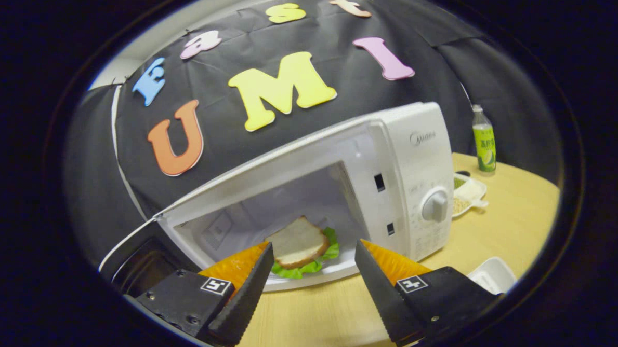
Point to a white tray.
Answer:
(493, 275)

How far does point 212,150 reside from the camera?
54.7 cm

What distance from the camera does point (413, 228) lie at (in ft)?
0.51

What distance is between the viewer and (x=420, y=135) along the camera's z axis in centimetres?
12.5

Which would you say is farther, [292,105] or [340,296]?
[292,105]

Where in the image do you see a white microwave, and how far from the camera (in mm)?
(415, 160), 131 mm

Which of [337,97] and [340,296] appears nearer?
[340,296]

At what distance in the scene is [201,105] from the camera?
511 millimetres

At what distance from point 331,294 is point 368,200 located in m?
0.19

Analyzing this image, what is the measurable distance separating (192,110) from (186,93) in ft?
0.37

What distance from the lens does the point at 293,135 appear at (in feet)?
1.82

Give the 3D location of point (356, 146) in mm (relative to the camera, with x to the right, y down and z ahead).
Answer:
(46, -30, 154)

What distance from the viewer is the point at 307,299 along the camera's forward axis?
0.20m

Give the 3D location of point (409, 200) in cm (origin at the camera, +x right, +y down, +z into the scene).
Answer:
(10.1, 3.1, 14.3)

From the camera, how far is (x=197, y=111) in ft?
1.69

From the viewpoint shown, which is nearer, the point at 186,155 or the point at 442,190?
the point at 442,190

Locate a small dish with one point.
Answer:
(467,192)

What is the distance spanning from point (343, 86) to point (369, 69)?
0.16 meters

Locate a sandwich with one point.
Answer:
[301,244]

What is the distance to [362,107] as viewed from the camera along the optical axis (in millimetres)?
538

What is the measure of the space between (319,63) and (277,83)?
189 mm

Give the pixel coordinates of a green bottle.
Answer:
[484, 140]
